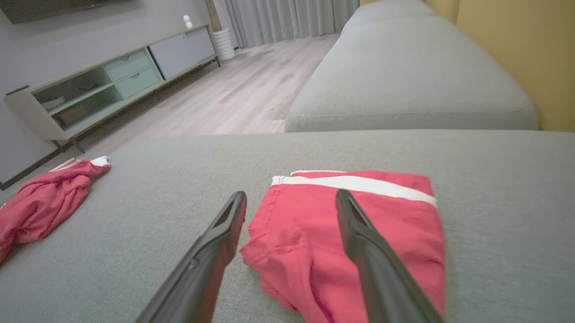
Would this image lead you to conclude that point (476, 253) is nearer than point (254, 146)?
Yes

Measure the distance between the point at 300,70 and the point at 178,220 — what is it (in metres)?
2.013

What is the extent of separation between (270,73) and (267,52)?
104.6 cm

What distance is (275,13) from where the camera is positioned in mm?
3170

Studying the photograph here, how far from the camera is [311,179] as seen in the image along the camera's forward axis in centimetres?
23.5

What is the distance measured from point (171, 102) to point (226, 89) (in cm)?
55.8

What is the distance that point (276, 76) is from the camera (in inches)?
79.63

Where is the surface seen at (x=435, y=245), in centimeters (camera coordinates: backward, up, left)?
(-16.1, -4.8, -10.9)

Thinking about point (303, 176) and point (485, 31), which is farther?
point (485, 31)

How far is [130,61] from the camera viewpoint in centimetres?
184.4

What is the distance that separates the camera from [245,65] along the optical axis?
103.38 inches

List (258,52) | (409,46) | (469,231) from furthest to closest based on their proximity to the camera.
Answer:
(258,52), (409,46), (469,231)

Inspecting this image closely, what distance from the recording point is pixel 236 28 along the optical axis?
3.460 meters

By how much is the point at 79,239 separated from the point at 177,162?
18.6 centimetres

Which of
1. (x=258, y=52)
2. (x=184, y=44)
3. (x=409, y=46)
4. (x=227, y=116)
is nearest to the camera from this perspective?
(x=409, y=46)

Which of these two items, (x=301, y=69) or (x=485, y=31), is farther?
(x=301, y=69)

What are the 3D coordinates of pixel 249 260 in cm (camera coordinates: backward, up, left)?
(-18.6, -6.8, 3.2)

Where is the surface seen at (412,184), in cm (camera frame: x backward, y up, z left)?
(-21.0, -0.4, -11.9)

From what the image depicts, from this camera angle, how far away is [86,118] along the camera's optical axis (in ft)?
5.504

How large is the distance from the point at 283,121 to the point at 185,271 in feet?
4.254

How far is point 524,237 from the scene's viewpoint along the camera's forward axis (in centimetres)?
18.8

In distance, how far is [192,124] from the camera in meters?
1.578

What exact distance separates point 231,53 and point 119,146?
7.028ft
